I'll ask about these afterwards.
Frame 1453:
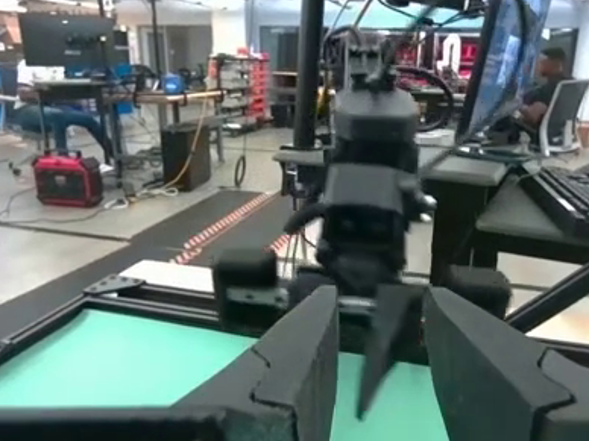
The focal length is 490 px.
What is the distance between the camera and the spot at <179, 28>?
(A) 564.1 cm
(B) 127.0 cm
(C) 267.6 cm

A

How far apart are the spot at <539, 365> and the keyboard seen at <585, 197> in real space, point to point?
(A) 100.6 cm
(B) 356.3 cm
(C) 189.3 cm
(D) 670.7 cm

A

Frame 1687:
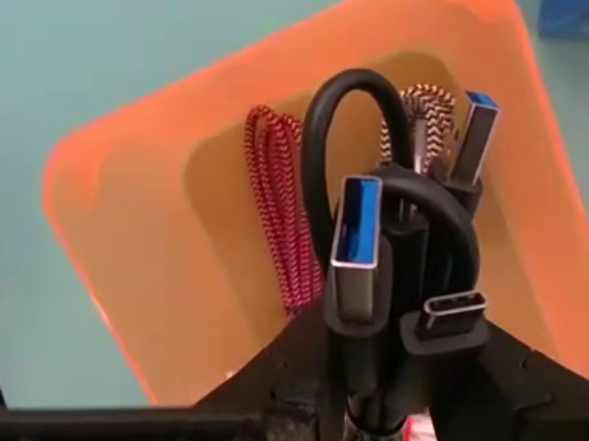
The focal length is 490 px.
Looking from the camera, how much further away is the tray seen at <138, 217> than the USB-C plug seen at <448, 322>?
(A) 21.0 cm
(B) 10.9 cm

B

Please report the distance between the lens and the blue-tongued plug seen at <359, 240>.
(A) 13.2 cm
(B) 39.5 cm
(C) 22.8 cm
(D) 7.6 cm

D

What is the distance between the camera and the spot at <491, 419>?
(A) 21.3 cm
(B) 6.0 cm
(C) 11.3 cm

B

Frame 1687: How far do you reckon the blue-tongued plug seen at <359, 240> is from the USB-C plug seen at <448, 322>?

1.9 cm

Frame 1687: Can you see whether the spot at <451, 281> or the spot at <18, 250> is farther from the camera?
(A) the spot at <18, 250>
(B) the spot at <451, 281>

A

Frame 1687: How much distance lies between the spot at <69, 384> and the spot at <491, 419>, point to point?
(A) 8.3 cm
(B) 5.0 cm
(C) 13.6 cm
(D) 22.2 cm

D

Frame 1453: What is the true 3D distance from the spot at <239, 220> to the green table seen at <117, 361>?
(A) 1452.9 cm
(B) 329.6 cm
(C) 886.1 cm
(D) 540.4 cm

B

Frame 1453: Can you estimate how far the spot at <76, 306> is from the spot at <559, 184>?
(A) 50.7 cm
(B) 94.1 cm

B

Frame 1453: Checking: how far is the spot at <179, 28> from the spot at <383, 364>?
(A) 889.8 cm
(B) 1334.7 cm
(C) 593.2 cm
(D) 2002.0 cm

C

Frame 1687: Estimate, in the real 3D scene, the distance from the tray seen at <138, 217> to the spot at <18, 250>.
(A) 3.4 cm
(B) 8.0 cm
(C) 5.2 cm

B

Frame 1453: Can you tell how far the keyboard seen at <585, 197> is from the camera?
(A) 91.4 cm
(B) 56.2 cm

A

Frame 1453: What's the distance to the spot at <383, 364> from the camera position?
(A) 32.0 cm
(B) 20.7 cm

A

